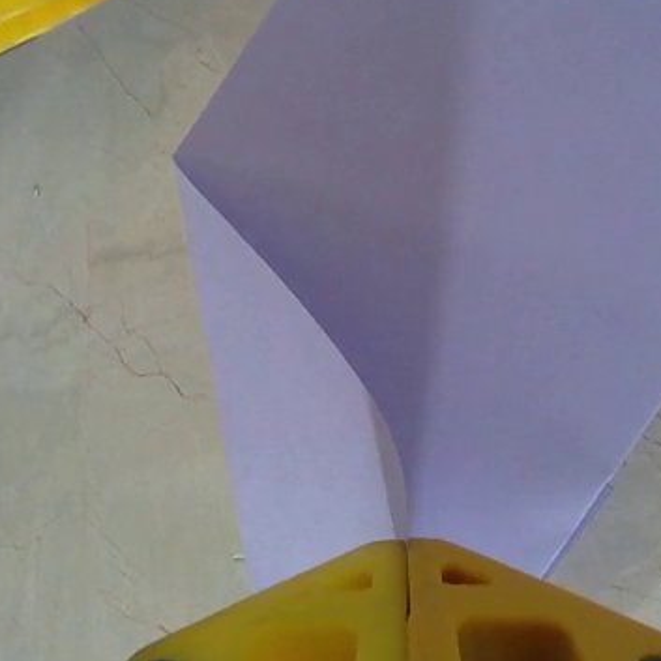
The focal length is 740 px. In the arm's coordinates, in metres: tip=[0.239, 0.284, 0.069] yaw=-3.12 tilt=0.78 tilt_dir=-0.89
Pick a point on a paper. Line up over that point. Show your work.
Paper: at (555, 191)
Where the gripper would land: (561, 520)
Error right in the picture: about 0.004 m
Error up in the picture: about 0.063 m
Picture right, in the arm's axes = (cos(yaw), sin(yaw)) = (cos(-3.12), sin(-3.12)) = (-1.000, -0.022)
Picture up, in the arm's axes = (-sin(yaw), cos(yaw)) = (0.022, -1.000)
Move = error right * picture right + error up * picture up = 0.004 * (-1.000, -0.022) + 0.063 * (0.022, -1.000) = (-0.003, -0.063) m
Goal = tip + move = (0.239, 0.284) + (-0.003, -0.063) = (0.236, 0.221) m
Length of the move = sqrt((-0.003)^2 + (-0.063)^2) = 0.063 m
Already lined up (within 0.02 m)? 0.063 >= 0.02, so no
